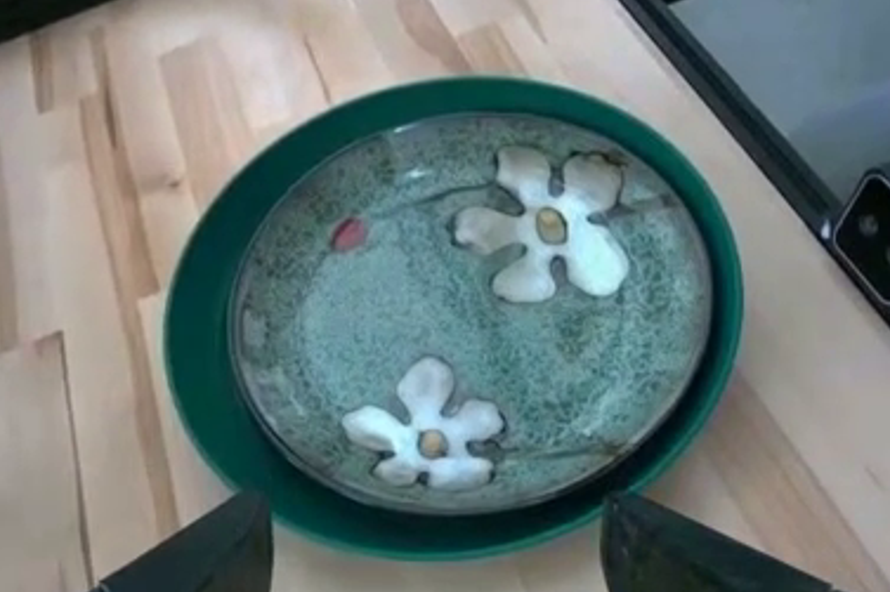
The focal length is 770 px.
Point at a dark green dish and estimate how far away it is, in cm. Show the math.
Pixel: (334, 520)
Edge pixels: (166, 318), (740, 318)
Size in pixels = 740 - 166 = 574 px
Real size ≈ 24.4 cm
Depth = focal length * real size / size in pixels = 770 * 24.4 / 574 = 32.7 cm
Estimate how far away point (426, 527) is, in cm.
29.6
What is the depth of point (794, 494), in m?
0.30
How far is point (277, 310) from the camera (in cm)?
36.3
